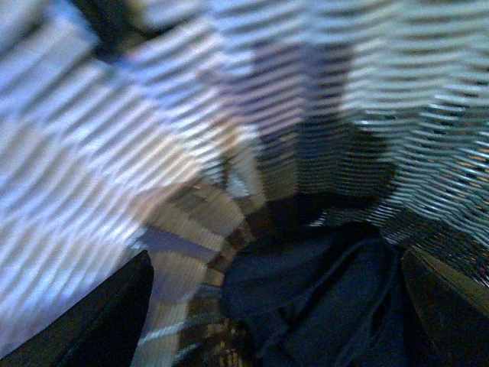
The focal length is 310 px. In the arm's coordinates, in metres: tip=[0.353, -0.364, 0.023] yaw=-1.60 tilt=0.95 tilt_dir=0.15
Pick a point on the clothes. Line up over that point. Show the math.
Clothes: at (329, 297)
Where the gripper would land: (305, 296)
Error right in the image ≈ 0.023 m
Error up in the image ≈ -0.001 m
Image right, in the arm's axes = (cos(yaw), sin(yaw)) = (cos(-1.60), sin(-1.60)) = (-0.029, -1.000)
Image up, in the arm's axes = (-sin(yaw), cos(yaw)) = (1.000, -0.029)
Move = error right · image right + error up · image up = 0.023 · (-0.029, -1.000) + (-0.001) · (1.000, -0.029) = (-0.002, -0.023) m
New position = tip + move = (0.353, -0.364) + (-0.002, -0.023) = (0.351, -0.387) m
Length of the move = √((-0.002)² + (-0.023)²) = 0.023 m
Lined up before moving (within 0.02 m)? 0.023 ≥ 0.02, so no
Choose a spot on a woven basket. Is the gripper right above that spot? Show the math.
Woven basket: at (114, 137)
Where the gripper would land: (305, 296)
Error right in the image ≈ -0.070 m
Error up in the image ≈ 0.055 m
Image right, in the arm's axes = (cos(yaw), sin(yaw)) = (cos(-1.60), sin(-1.60)) = (-0.029, -1.000)
Image up, in the arm's axes = (-sin(yaw), cos(yaw)) = (1.000, -0.029)
Move = error right · image right + error up · image up = -0.070 · (-0.029, -1.000) + 0.055 · (1.000, -0.029) = (0.057, 0.068) m
New position = tip + move = (0.353, -0.364) + (0.057, 0.068) = (0.410, -0.296) m
Length of the move = √(0.057² + 0.068²) = 0.089 m
Lined up (within 0.02 m)? 0.089 ≥ 0.02, so no
